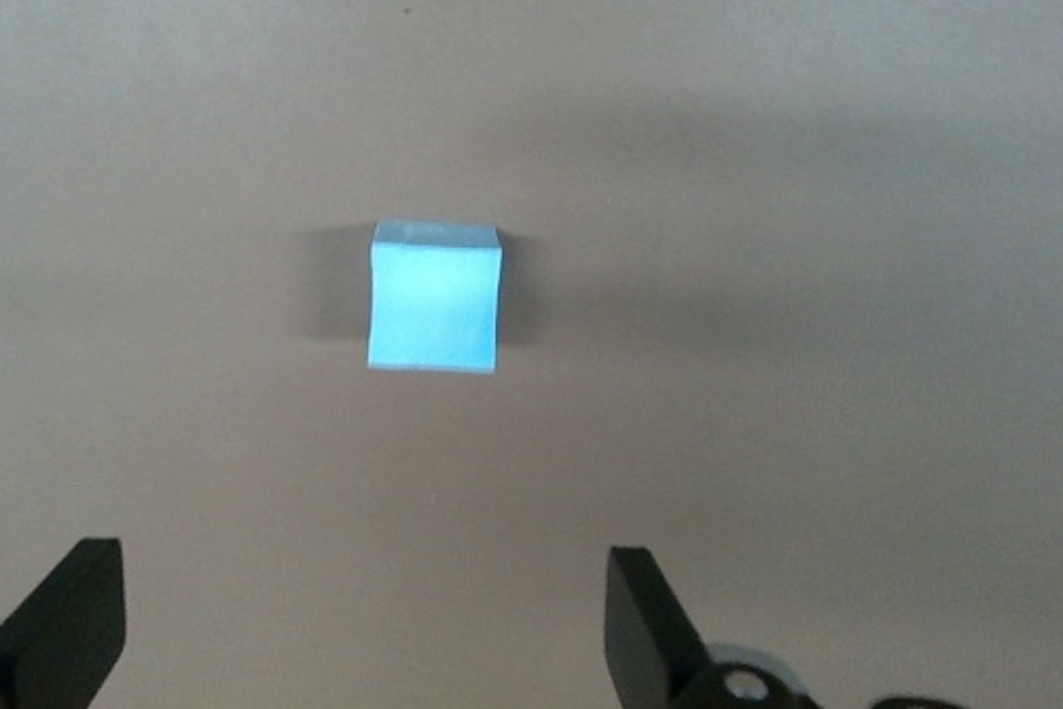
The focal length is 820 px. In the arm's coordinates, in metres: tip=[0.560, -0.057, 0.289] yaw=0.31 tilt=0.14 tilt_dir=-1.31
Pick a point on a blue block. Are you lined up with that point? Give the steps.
Blue block: pixel (437, 271)
Spot straight below the gripper: (398, 307)
Error right in the picture: about 0.019 m
Error up in the picture: about 0.016 m
Picture right, in the arm's axes = (cos(yaw), sin(yaw)) = (cos(0.31), sin(0.31)) = (0.952, 0.305)
Picture up, in the arm's axes = (-sin(yaw), cos(yaw)) = (-0.305, 0.952)
Move = error right * picture right + error up * picture up = 0.019 * (0.952, 0.305) + 0.016 * (-0.305, 0.952) = (0.013, 0.021) m
Goal = tip + move = (0.560, -0.057) + (0.013, 0.021) = (0.573, -0.036) m
Length of the move = sqrt(0.013^2 + 0.021^2) = 0.025 m
Lined up (within 0.02 m)? 0.025 >= 0.02, so no
